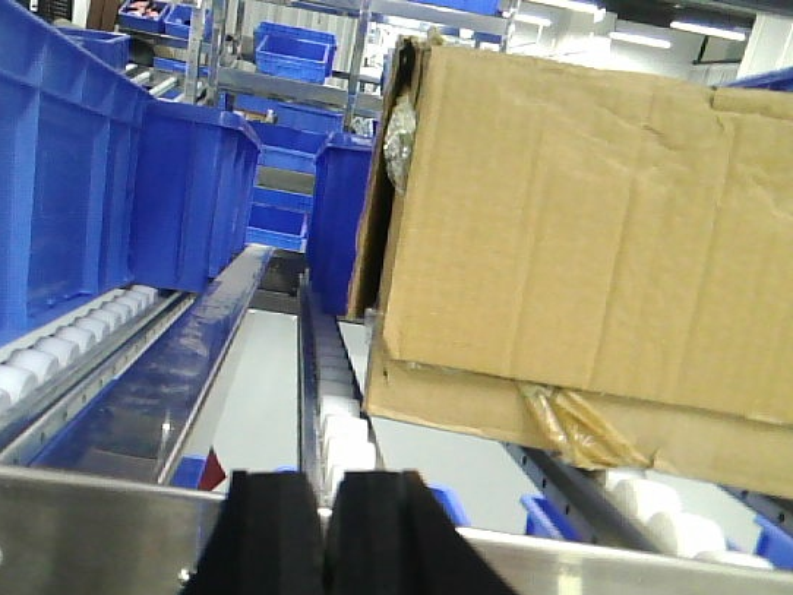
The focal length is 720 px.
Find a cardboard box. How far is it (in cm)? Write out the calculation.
Location: (574, 249)
Edges: (575, 464), (631, 73)
Apparent size = sqrt((631 - 575)**2 + (464 - 73)**2) = 395 px
Actual size ~ 20.9 cm
Depth = focal length * actual size / apparent size = 720 * 20.9 / 395 = 38.1 cm
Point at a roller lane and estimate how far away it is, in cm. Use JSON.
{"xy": [78, 344], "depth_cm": 50.0}
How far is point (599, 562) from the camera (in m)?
0.251
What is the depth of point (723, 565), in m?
0.253
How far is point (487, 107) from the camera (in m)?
0.388
